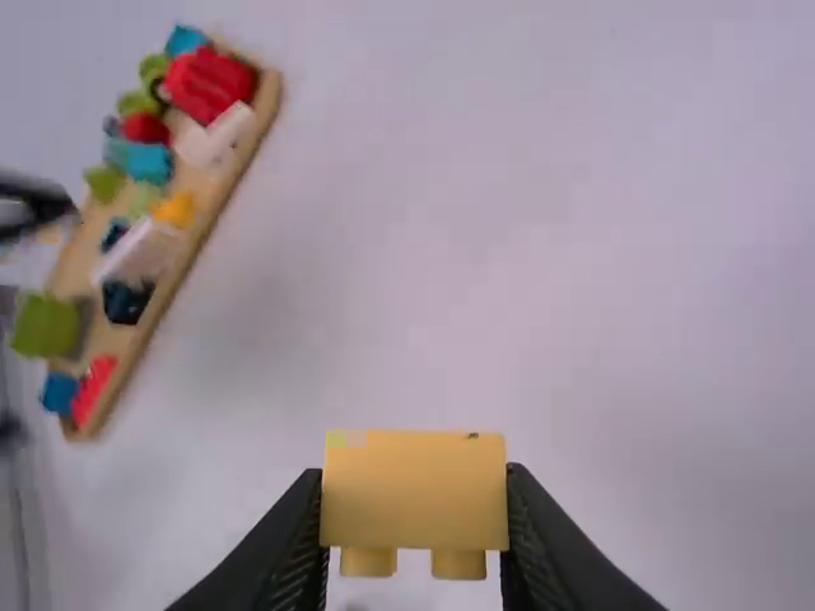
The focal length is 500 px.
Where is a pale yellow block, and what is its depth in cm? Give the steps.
Location: (400, 489)
Opposite edges: (414, 548), (416, 432)
Size in the image = √((416 - 414)² + (548 - 432)²) = 116 px
True size ≈ 1.9 cm
Distance = focal length × true size / size in the image = 500 × 1.9 / 116 = 8.2 cm
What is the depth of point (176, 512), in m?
0.343
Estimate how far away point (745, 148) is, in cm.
17.8
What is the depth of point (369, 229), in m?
0.290
